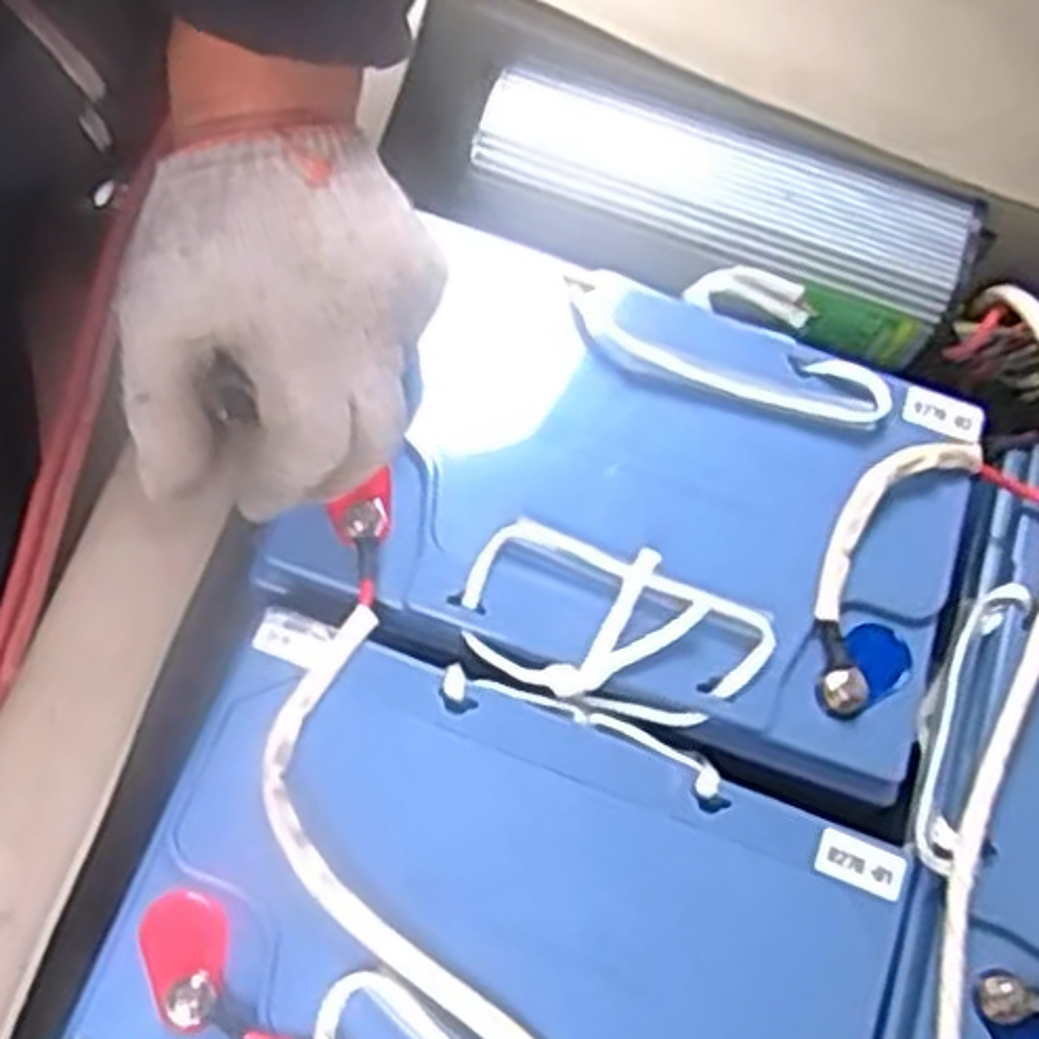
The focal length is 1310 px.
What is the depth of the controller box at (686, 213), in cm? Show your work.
Endpoints: (472, 139), (957, 296)
Actual size ≈ 21.1 cm
Apparent size = √((957 − 472)² + (296 − 139)²) = 510 px
Distance = focal length × actual size / apparent size = 1310 × 21.1 / 510 = 54.2 cm
